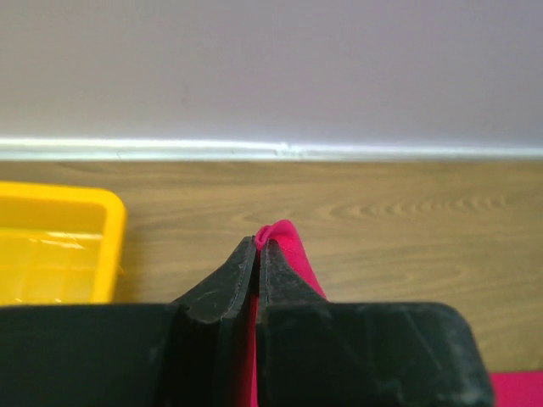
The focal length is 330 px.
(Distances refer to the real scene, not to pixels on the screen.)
* **point-to-point distance the point at (266, 95)–the point at (376, 35):** 0.102 metres
* **the point at (376, 35) distance to camera:** 0.254 metres
* **true distance the point at (196, 217) to the point at (377, 187):** 0.201 metres
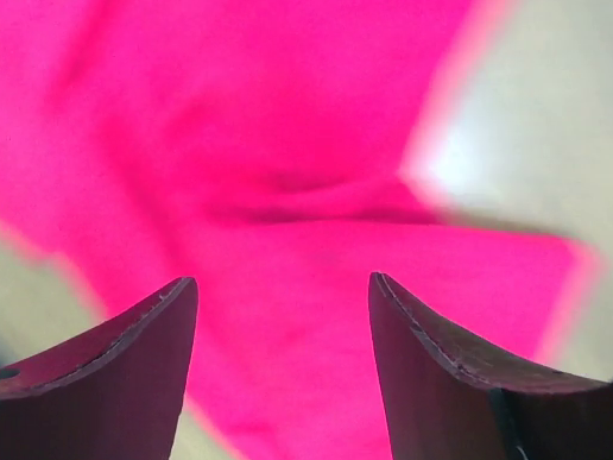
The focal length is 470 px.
* **point-to-point distance the point at (398, 54)–the point at (345, 131):** 0.045 metres
* **the point at (406, 454) distance to camera:** 0.102 metres
* **true distance the point at (209, 219) to the point at (455, 273):** 0.138 metres
